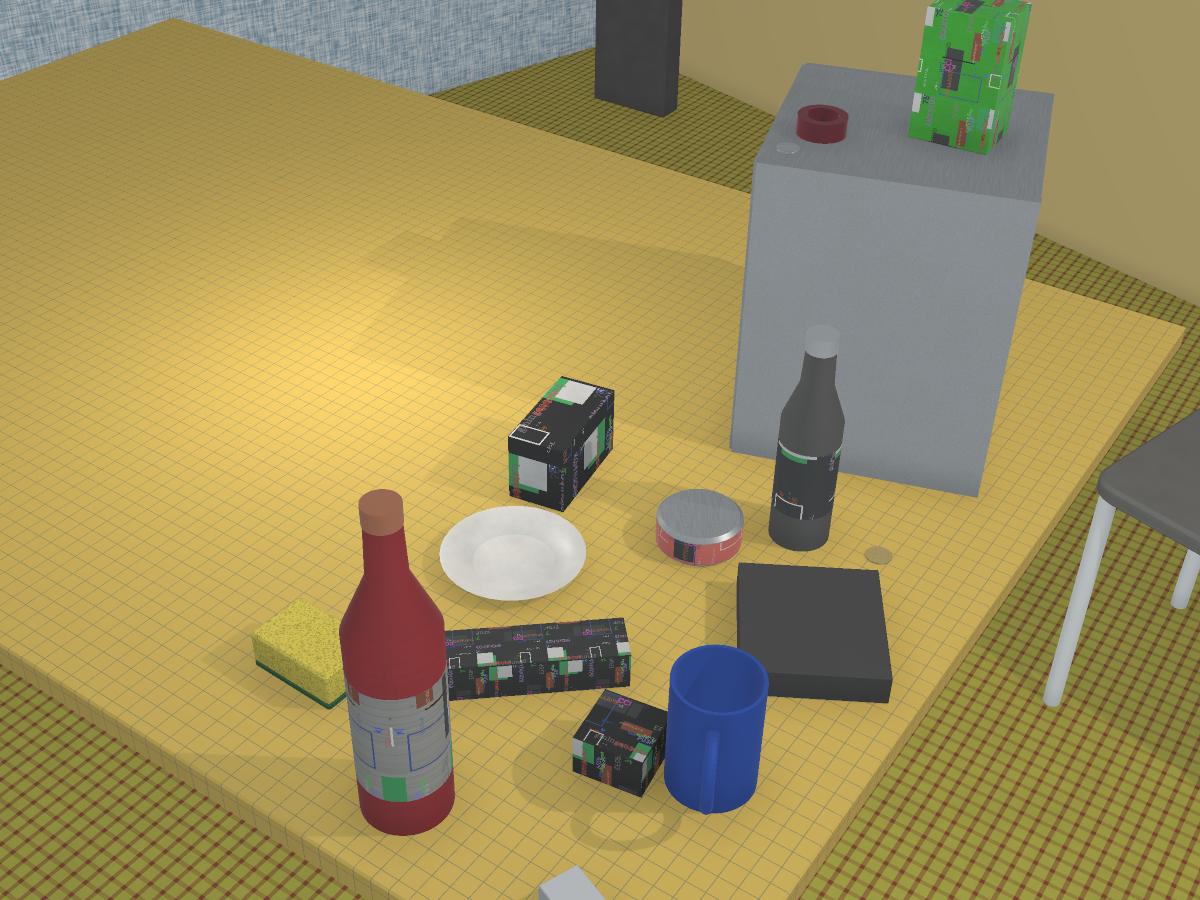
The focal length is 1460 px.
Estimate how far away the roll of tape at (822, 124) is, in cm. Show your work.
Physical span ≈ 4.8 cm
Edges: (796, 124), (847, 124)
Apparent span = 847 − 796 = 51 px
Distance from the camera = focal length × physical span ÷ apparent span = 1460 × 4.8 ÷ 51 = 137.4 cm
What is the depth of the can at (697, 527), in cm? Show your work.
Physical span ≈ 8.2 cm
Edges: (656, 527), (742, 527)
Apparent span = 742 − 656 = 86 px
Distance from the camera = focal length × physical span ÷ apparent span = 1460 × 8.2 ÷ 86 = 139.2 cm
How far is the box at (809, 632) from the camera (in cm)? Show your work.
Physical span ≈ 13.1 cm
Edges: (737, 628), (886, 637)
Apparent span = √((886 − 737)² + (637 − 628)²) = 149 px
Distance from the camera = focal length × physical span ÷ apparent span = 1460 × 13.1 ÷ 149 = 128.4 cm
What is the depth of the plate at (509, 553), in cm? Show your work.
Physical span ≈ 13.8 cm
Edges: (440, 553), (585, 553)
Apparent span = 585 − 440 = 145 px
Distance from the camera = focal length × physical span ÷ apparent span = 1460 × 13.8 ÷ 145 = 139.0 cm
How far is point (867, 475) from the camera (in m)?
1.521
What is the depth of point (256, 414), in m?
1.595
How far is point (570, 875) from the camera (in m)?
1.074
